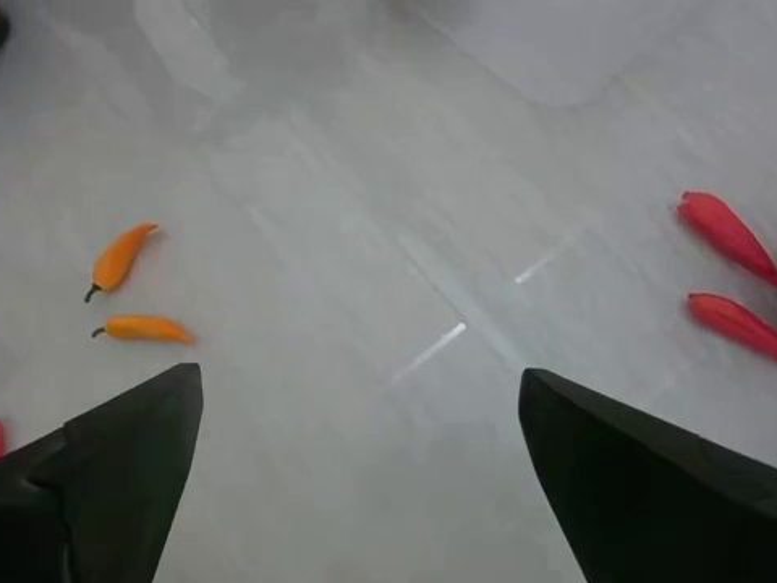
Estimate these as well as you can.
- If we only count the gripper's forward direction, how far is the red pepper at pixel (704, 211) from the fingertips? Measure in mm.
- 154mm
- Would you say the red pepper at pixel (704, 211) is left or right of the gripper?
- right
